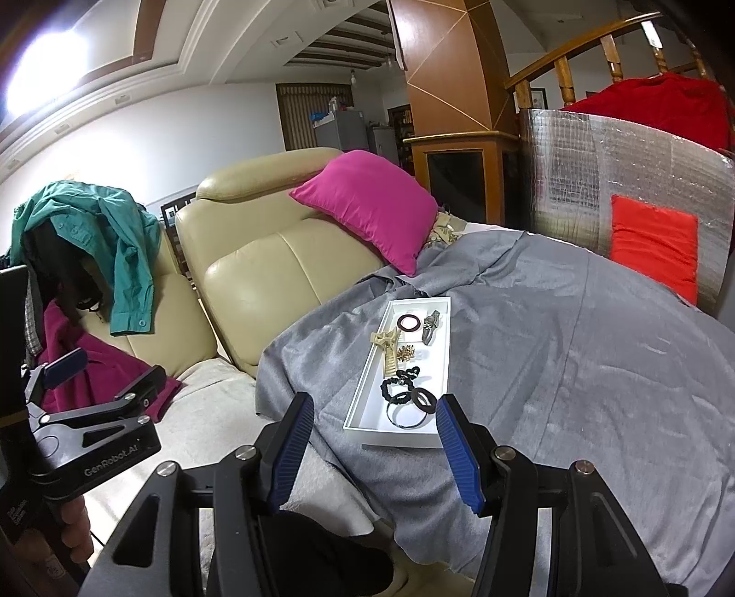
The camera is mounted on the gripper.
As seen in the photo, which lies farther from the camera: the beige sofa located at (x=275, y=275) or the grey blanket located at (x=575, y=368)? The beige sofa
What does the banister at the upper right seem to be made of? Wood
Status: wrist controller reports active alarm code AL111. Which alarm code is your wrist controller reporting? My wrist controller is reporting alarm code AL111.
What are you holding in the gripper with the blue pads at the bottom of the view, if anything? Nothing
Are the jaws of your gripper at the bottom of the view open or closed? Open
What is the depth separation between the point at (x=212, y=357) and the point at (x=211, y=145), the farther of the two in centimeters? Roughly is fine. 252cm
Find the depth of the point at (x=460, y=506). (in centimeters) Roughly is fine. 26cm
